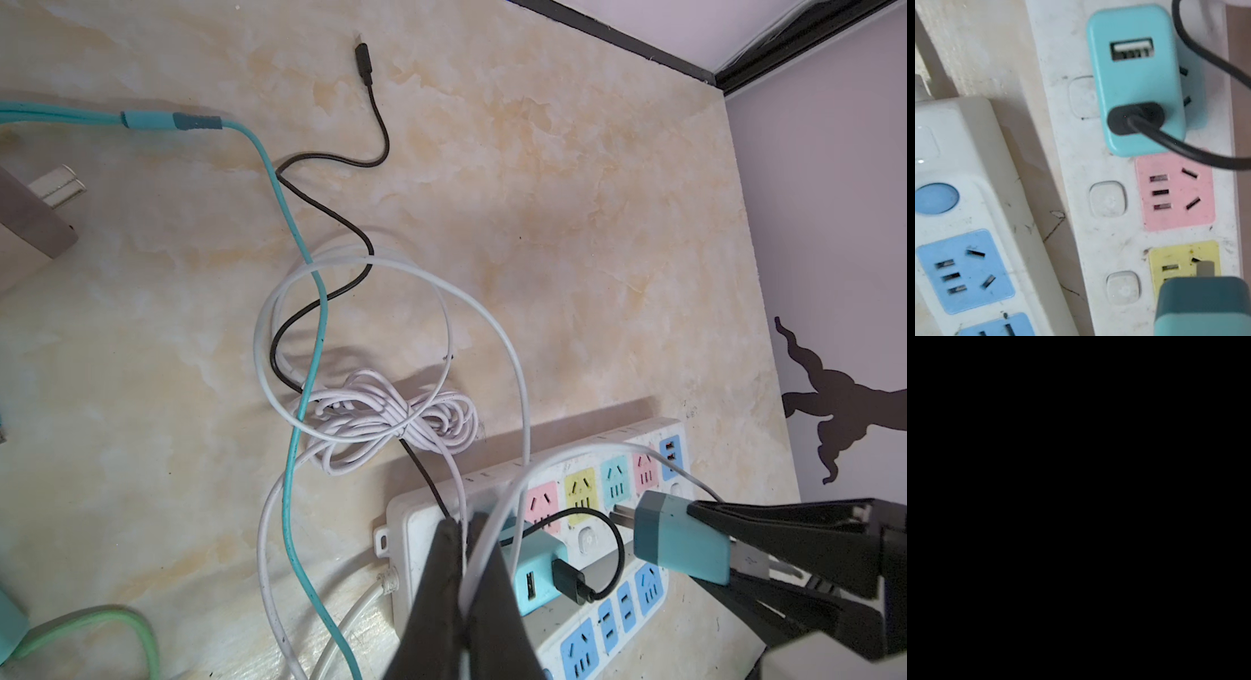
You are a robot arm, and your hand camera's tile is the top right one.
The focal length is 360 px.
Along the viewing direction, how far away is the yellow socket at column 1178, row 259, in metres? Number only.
0.166
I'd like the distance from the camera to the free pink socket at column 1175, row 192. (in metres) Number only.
0.160
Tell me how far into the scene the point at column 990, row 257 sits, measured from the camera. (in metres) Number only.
0.185
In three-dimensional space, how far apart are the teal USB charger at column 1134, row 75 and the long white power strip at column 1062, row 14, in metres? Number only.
0.059
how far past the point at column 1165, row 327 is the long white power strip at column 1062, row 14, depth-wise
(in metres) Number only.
0.072
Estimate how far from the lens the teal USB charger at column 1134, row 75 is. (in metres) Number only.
0.111
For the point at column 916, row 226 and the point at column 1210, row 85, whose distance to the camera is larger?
point at column 916, row 226
